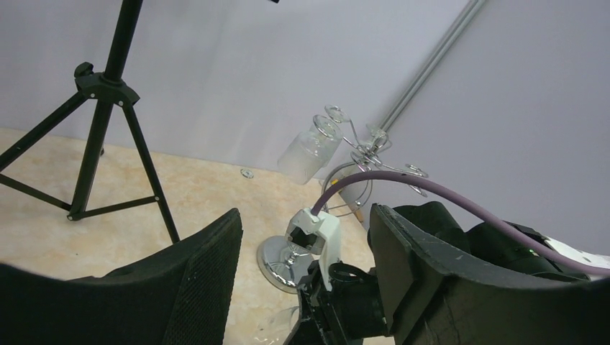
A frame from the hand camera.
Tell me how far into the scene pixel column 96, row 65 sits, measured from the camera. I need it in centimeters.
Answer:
59.2 cm.
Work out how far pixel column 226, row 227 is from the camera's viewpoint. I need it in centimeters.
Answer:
11.9 cm.
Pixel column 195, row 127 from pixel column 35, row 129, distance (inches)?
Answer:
16.5 in.
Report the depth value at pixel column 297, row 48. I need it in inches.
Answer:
30.2 in.
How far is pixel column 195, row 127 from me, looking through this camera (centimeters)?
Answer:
77.8 cm.
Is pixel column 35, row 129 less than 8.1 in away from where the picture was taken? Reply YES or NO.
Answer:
NO.
